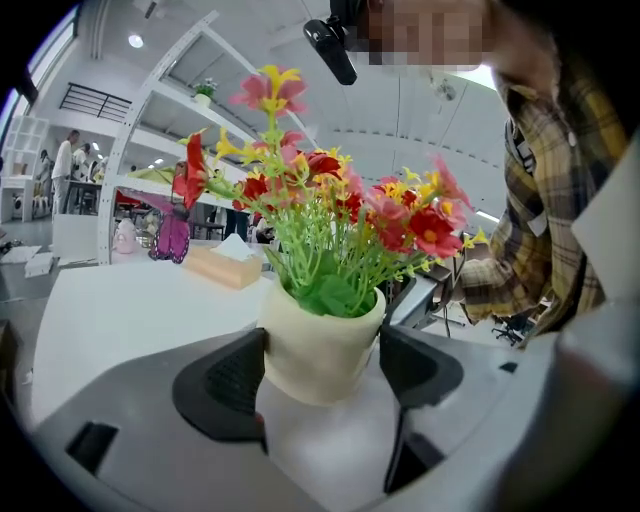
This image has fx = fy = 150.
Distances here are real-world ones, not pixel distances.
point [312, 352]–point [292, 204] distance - 92mm
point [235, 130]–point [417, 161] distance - 3263mm
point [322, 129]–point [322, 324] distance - 3264mm
